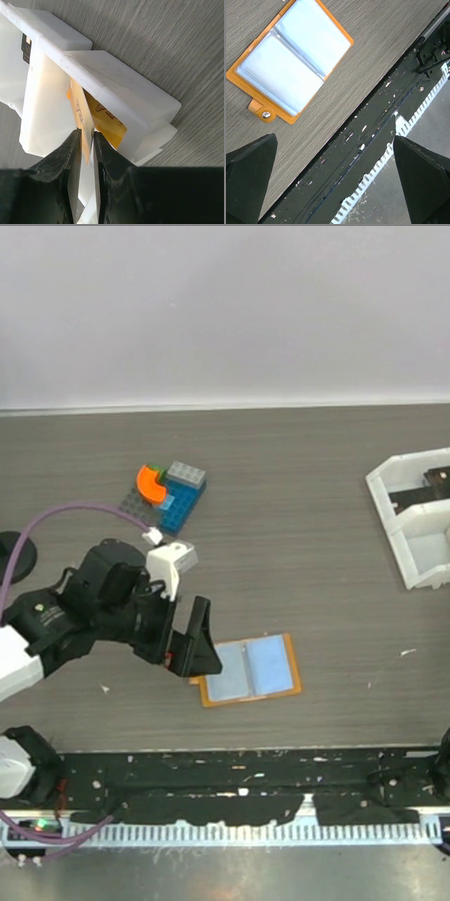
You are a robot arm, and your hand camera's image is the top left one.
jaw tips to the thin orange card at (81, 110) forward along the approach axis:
21 mm
